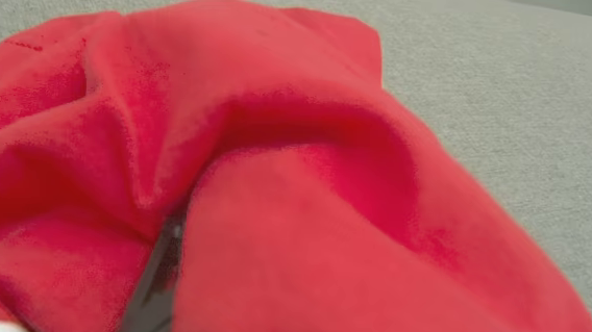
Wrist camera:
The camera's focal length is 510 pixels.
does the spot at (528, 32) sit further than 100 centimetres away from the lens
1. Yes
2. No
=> 2. No
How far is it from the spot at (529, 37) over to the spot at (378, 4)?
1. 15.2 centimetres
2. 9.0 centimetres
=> 1. 15.2 centimetres
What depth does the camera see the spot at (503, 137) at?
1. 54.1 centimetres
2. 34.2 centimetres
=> 2. 34.2 centimetres
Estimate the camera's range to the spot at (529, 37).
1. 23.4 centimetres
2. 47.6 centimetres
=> 2. 47.6 centimetres
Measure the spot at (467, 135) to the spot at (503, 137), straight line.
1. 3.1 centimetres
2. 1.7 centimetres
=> 1. 3.1 centimetres
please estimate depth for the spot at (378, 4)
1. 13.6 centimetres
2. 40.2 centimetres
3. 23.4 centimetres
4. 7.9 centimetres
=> 2. 40.2 centimetres
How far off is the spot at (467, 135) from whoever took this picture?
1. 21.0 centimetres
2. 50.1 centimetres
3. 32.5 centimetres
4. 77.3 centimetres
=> 3. 32.5 centimetres
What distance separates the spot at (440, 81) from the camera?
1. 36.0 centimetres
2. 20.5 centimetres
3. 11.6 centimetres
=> 1. 36.0 centimetres
